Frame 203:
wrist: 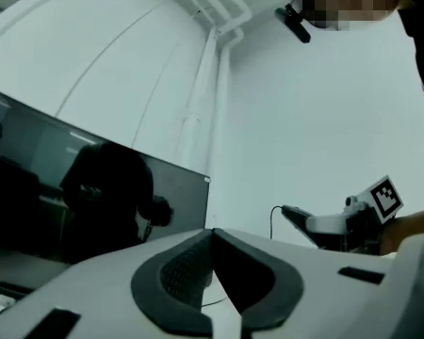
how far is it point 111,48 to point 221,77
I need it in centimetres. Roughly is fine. ~82 cm
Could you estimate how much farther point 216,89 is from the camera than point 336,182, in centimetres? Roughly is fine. ~45 cm
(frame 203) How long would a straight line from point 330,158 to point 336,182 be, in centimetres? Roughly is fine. ~13 cm
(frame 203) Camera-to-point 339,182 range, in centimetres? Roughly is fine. ~57 cm
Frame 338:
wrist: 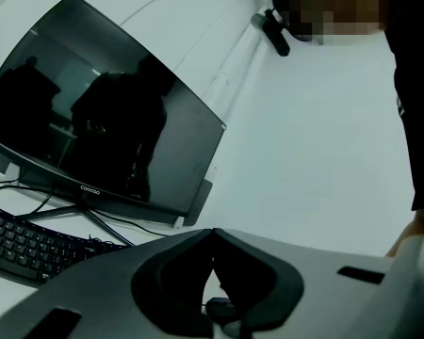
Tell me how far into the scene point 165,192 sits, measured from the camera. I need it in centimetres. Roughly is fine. ~40 cm
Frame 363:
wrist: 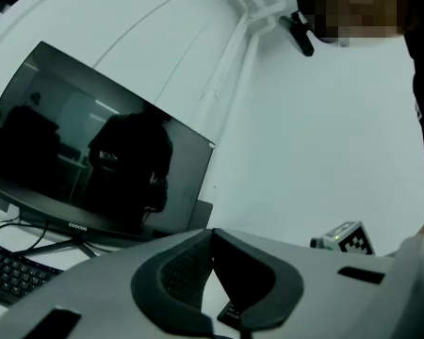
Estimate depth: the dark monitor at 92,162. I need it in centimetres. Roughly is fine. ~27 cm
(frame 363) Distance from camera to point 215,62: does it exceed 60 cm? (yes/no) yes
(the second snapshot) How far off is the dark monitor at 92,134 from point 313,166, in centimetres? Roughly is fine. ~97 cm
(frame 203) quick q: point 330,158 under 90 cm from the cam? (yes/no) yes
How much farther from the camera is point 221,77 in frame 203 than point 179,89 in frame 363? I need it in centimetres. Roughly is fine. 37 cm
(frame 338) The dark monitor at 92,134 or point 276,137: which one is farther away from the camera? point 276,137
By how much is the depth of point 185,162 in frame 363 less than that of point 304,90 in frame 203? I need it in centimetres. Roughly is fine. 37 cm
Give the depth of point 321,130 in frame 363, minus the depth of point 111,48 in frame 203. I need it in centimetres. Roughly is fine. 24 cm
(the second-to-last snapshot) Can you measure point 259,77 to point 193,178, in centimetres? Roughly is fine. ~122 cm
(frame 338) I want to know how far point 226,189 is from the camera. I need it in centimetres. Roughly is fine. ~101 cm
